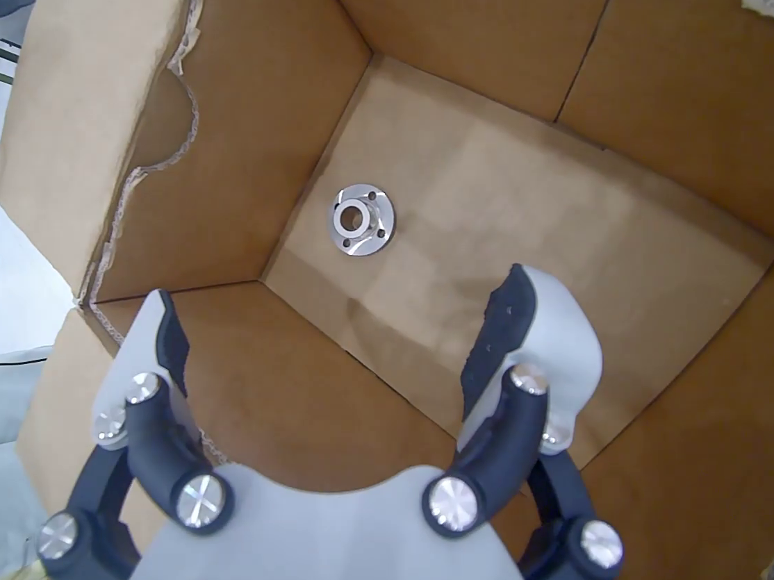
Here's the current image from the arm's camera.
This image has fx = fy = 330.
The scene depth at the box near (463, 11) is 143 mm.
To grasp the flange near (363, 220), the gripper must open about 51 mm.
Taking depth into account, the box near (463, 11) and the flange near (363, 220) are 135 mm apart.
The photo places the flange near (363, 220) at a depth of 244 mm.
